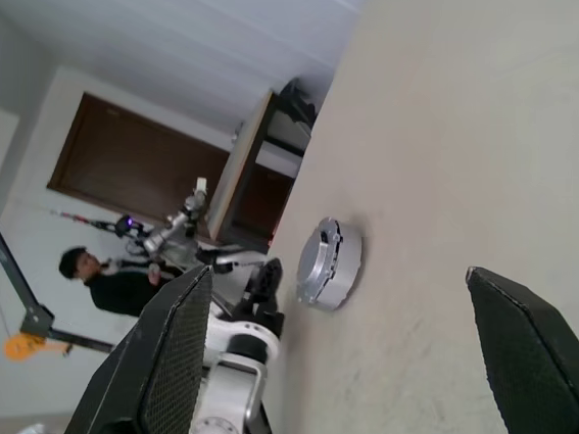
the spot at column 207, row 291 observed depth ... 10 cm.
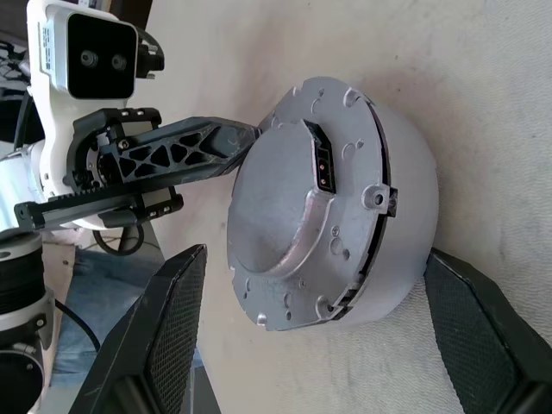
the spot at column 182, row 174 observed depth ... 14 cm.
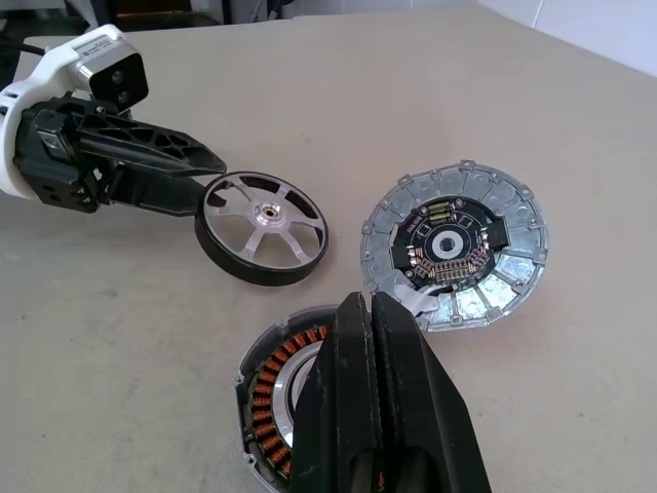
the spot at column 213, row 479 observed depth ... 16 cm.
